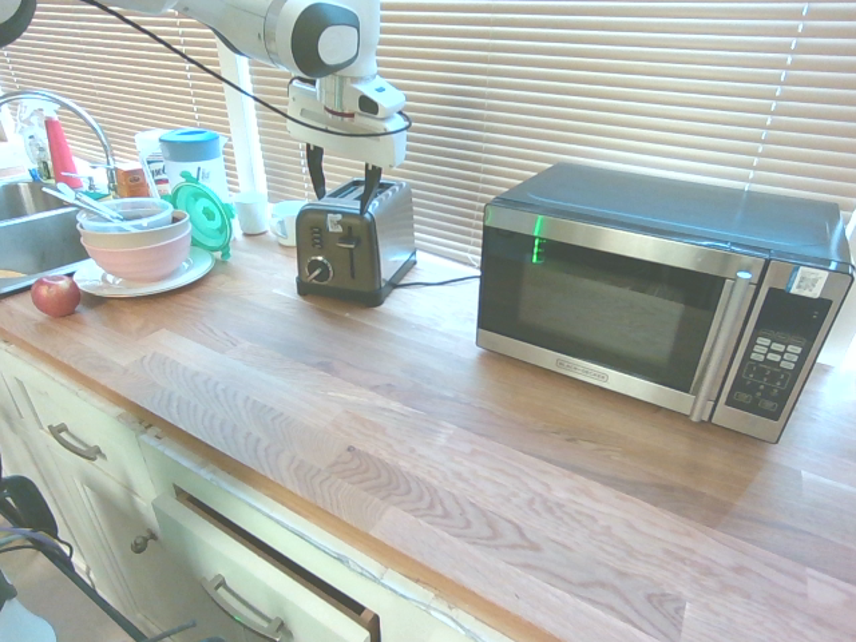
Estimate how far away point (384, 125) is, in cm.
74.9
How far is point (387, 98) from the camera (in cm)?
73.5
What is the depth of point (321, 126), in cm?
80.9
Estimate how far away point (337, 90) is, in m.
0.734
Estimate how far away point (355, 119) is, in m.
0.776
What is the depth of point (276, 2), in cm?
61.9
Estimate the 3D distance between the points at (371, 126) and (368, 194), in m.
0.111
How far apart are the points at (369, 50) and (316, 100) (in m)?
0.119
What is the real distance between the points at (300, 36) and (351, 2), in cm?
9.4
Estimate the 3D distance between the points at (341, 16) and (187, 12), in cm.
17.5
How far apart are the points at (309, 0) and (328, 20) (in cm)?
2.8
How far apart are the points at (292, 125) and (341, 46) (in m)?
0.211
